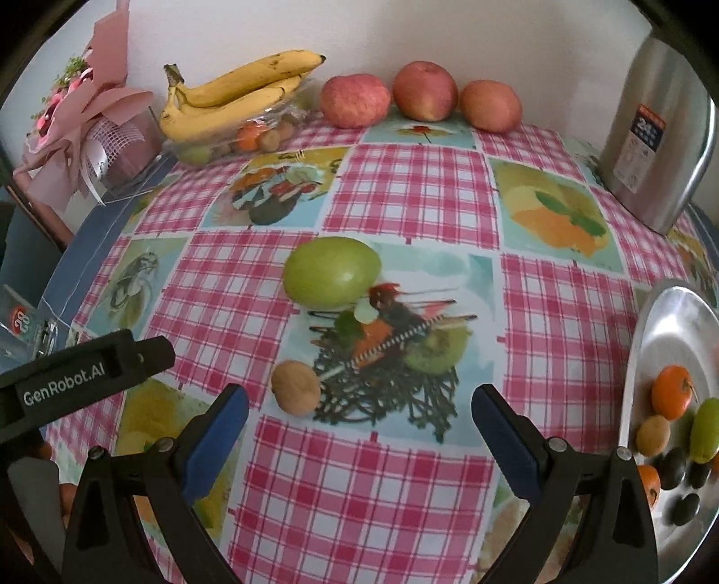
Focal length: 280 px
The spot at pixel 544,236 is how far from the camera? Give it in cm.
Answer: The spot at pixel 544,236 sits about 16.0 centimetres away.
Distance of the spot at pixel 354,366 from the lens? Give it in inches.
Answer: Its depth is about 5.5 inches.
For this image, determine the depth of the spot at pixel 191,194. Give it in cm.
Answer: Depth: 24.3 centimetres.
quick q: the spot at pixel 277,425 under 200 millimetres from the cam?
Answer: yes
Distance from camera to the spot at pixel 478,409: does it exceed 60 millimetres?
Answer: yes
